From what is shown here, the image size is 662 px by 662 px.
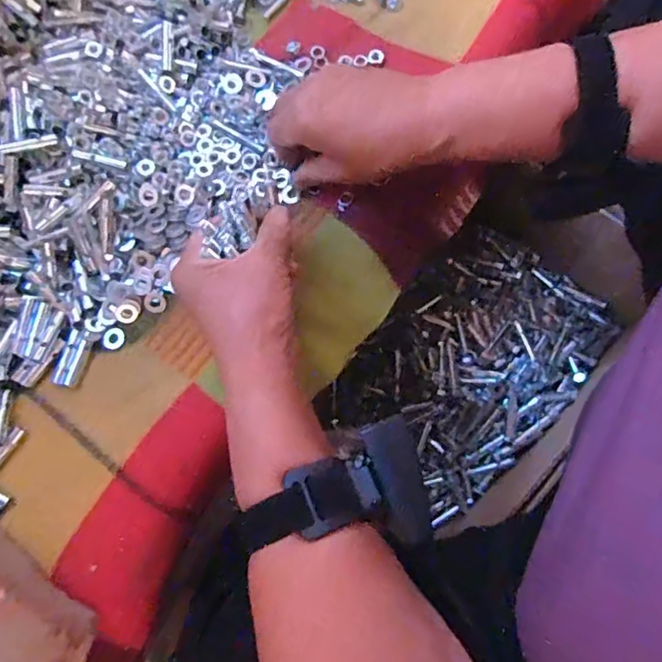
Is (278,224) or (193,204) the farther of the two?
(193,204)

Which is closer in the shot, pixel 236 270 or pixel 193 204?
pixel 236 270

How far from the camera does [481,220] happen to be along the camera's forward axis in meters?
0.66

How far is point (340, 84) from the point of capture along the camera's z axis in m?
0.35

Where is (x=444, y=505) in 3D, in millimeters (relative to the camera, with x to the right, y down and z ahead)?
(126, 192, 606)

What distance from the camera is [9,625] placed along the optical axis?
329mm

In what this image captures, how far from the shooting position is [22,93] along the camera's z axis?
0.45 meters

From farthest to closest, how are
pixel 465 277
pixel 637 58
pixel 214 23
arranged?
pixel 465 277 → pixel 214 23 → pixel 637 58

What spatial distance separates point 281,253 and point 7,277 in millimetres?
238

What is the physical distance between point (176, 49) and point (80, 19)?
9.9 cm

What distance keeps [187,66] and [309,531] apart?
392mm

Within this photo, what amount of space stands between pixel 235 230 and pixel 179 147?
149 millimetres

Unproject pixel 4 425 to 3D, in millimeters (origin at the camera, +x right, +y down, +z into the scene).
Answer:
(-242, 70, 408)

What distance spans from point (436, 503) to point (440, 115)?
425mm

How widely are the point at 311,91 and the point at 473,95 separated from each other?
10.3cm

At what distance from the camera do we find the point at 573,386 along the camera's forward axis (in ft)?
1.90

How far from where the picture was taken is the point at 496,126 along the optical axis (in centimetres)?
32.8

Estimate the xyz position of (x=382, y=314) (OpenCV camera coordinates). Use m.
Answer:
(0.041, -0.014, 0.430)

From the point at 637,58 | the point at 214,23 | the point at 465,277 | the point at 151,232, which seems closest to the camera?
the point at 637,58

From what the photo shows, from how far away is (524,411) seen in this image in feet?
1.88

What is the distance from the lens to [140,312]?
1.414 feet

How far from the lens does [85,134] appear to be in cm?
44.6

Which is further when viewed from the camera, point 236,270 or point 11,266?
point 11,266
